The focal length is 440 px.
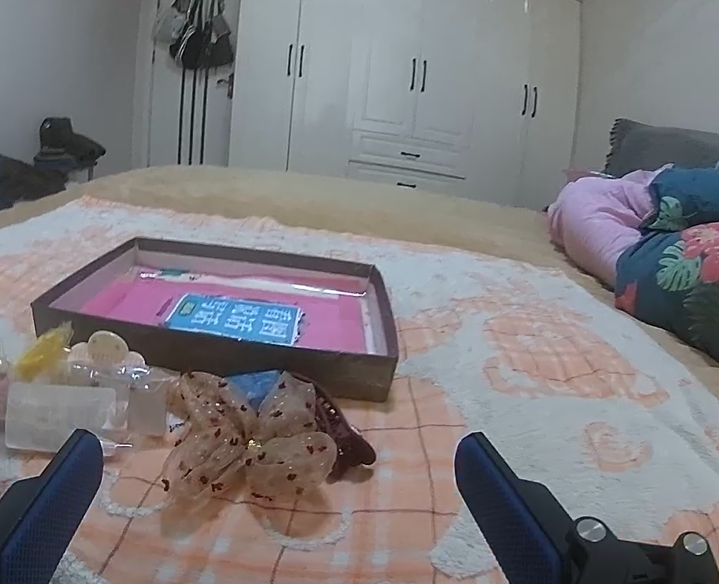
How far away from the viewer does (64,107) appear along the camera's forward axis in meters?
2.100

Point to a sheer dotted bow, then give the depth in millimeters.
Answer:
[255, 442], 218 millimeters

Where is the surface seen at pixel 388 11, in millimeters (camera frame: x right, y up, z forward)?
(279, 1848, 2452)

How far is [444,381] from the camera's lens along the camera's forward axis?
1.175 feet

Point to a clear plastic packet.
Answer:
(57, 418)

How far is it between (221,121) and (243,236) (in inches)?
112.80

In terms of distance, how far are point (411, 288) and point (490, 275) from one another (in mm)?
216

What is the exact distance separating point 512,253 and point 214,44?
2985 millimetres

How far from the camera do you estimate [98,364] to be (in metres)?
0.243

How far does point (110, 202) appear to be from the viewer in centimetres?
82.0

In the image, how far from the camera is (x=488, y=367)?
0.395m

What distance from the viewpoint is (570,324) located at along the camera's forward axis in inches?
21.30

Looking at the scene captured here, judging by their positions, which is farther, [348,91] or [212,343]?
[348,91]

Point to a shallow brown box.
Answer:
(213, 357)

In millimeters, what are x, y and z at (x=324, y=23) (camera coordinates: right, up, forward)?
(-150, 1772, 2467)

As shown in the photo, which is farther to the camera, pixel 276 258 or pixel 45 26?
pixel 45 26

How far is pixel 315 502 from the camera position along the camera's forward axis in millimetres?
210

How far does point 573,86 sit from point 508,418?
10.370ft

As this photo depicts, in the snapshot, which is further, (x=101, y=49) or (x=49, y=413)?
(x=101, y=49)

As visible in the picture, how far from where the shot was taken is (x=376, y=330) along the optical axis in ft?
1.393
